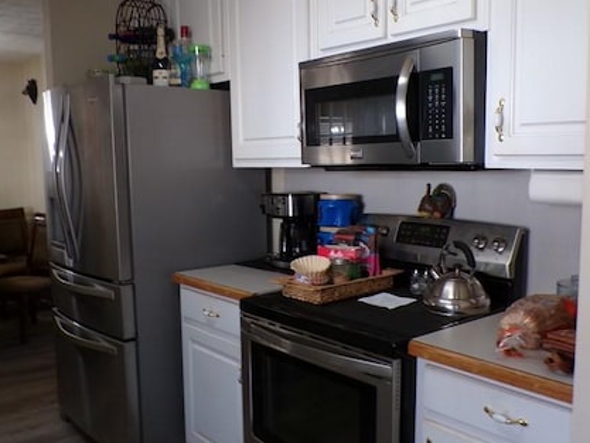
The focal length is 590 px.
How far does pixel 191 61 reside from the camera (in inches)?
108

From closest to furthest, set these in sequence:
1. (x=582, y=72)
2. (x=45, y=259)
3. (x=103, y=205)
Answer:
(x=582, y=72) → (x=103, y=205) → (x=45, y=259)

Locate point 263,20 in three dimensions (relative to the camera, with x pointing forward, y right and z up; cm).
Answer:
(241, -13, 82)

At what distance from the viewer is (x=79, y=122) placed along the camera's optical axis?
258cm

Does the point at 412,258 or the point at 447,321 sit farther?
the point at 412,258

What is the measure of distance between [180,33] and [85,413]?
73.3 inches

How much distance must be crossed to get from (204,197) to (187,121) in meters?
0.34

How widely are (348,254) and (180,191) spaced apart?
90cm

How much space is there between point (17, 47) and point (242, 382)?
4.14 m

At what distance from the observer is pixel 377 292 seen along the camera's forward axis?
205cm

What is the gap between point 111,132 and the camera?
94.5 inches

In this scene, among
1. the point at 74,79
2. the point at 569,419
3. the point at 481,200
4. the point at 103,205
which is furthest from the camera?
the point at 74,79

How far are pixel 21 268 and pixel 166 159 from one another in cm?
321

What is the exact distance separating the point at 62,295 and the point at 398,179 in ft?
5.64

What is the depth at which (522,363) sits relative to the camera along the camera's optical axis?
53.0 inches

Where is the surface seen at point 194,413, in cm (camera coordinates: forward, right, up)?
(253, -43, -83)

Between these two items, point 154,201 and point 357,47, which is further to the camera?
point 154,201

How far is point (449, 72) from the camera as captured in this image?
1697 millimetres

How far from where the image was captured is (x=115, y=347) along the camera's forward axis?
253cm

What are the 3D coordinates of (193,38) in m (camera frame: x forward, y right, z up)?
(2.84, -0.48, 0.87)

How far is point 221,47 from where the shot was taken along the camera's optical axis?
2660mm

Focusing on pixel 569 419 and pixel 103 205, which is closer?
pixel 569 419

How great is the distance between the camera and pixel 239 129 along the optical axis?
2.62 meters
